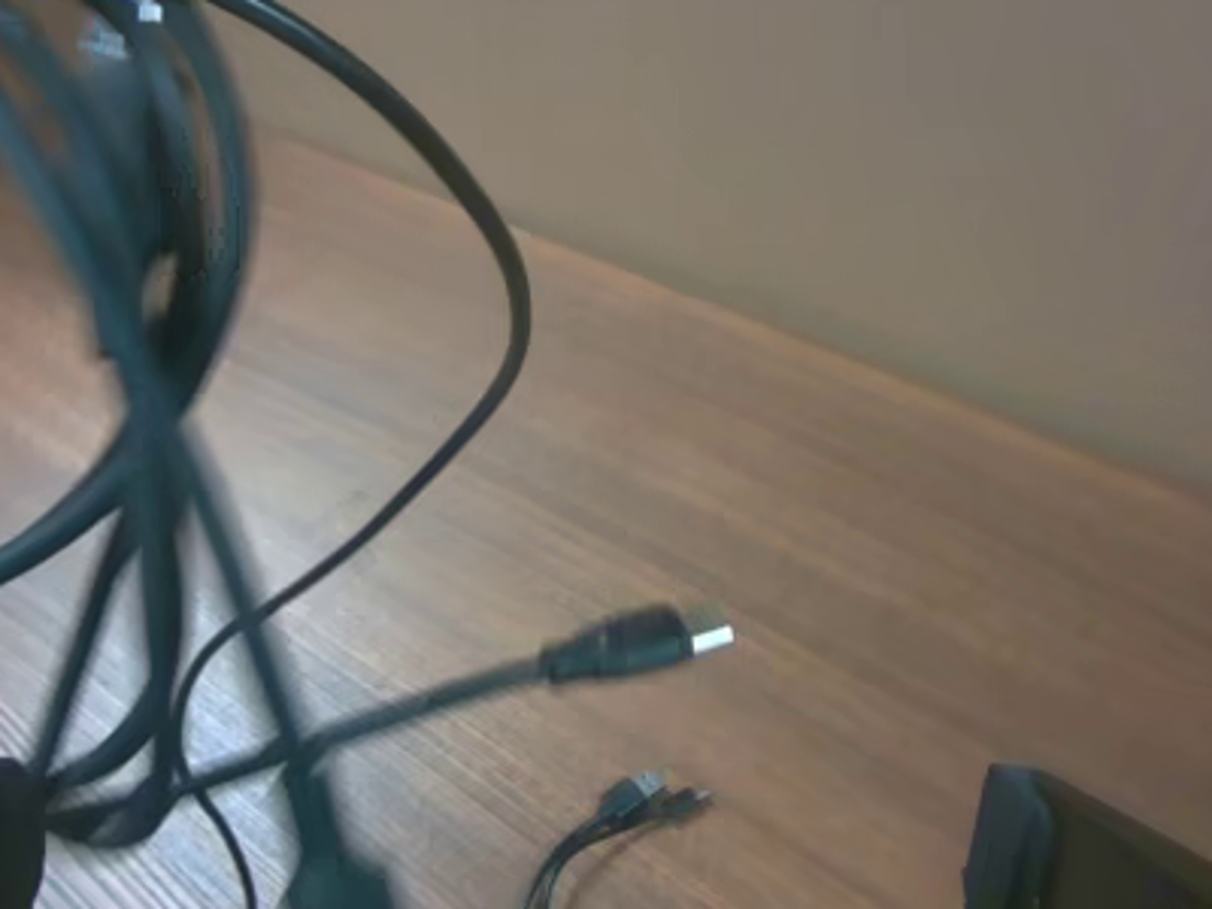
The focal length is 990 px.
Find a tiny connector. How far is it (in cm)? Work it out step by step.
Pixel: (640, 640)
Edges: (544, 667), (723, 619)
Apparent span = √((723 - 544)² + (667 - 619)²) = 185 px
Actual span ≈ 10.0 cm
Distance from the camera = focal length · actual span / apparent span = 990 · 10.0 / 185 = 53.5 cm
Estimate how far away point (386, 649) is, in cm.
52.3
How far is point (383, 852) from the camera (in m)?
0.45
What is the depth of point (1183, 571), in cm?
54.4
